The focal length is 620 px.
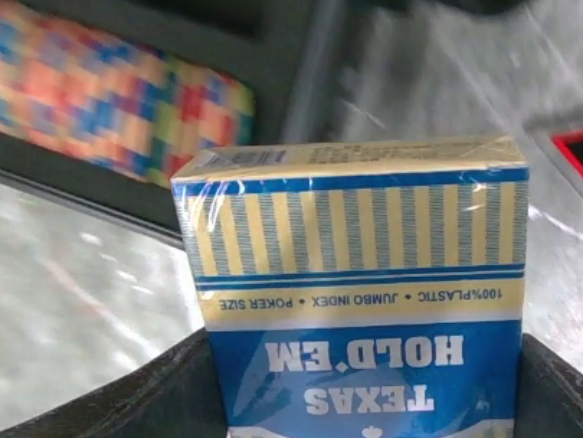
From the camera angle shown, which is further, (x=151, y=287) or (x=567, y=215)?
(x=151, y=287)

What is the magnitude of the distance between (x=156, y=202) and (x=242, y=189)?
0.314 ft

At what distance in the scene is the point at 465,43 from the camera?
0.22 metres

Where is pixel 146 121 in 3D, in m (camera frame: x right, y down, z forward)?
(-0.039, -0.027, 0.187)

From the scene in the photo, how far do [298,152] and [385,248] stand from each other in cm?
2.7

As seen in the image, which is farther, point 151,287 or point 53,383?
point 53,383

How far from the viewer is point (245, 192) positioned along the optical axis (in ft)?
0.38

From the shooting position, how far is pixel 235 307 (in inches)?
4.98

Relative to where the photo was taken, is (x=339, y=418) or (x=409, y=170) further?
(x=339, y=418)

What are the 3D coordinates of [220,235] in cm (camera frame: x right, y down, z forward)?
(-1.2, 0.3, 12.0)

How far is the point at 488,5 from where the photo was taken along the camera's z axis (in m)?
0.19

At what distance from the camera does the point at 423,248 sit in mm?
114

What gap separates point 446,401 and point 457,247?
1.43 inches

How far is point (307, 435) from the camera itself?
13.6 cm

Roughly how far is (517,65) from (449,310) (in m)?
0.13

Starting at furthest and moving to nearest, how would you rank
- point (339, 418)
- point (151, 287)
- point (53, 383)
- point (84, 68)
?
point (53, 383), point (151, 287), point (84, 68), point (339, 418)

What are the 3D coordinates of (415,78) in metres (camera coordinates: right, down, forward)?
(0.046, -0.051, 0.227)

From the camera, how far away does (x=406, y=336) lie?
0.401ft

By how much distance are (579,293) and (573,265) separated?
0.038 feet

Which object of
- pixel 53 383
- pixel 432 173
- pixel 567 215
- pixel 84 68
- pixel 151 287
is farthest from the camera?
pixel 53 383

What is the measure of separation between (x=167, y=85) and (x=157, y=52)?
0.039ft

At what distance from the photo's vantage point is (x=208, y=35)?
190mm

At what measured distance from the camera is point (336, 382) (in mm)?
129
